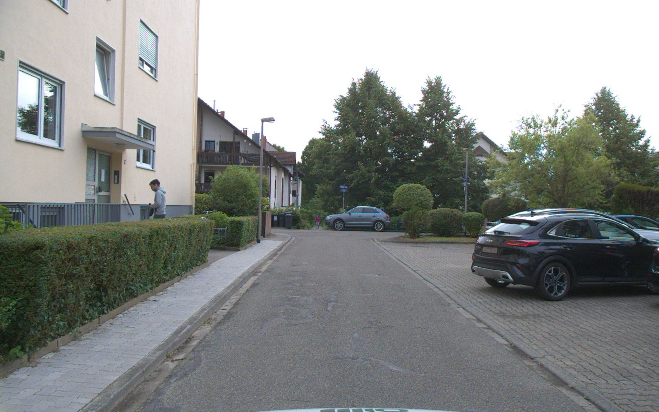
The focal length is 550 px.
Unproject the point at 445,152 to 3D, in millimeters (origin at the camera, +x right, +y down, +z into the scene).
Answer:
(7903, -3414, 39528)

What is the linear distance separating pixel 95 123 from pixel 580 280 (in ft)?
36.8

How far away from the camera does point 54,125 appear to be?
38.4ft

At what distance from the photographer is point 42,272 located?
4.75 metres

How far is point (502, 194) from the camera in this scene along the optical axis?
96.1 feet

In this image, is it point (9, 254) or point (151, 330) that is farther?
point (151, 330)

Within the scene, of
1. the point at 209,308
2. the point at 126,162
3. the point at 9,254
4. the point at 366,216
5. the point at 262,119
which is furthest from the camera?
the point at 366,216

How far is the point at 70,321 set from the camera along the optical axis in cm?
559

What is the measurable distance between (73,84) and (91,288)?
765 centimetres

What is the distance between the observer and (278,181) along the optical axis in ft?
205

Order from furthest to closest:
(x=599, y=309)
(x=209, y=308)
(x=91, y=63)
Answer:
(x=91, y=63) → (x=599, y=309) → (x=209, y=308)

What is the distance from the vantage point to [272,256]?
656 inches

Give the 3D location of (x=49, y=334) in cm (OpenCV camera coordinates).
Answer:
(-264, 116, 513)

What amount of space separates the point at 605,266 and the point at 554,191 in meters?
17.3

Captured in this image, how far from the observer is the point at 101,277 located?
6.29m

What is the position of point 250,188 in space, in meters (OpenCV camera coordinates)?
(-3.25, -0.52, 21.35)

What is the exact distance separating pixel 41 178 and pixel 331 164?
31210 millimetres

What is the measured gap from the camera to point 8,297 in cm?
480

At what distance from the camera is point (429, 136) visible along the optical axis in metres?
40.6

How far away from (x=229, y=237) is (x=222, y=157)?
36.1 meters

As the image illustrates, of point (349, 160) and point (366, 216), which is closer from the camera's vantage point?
point (366, 216)

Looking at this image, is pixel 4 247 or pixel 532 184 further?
pixel 532 184

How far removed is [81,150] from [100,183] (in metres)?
2.26
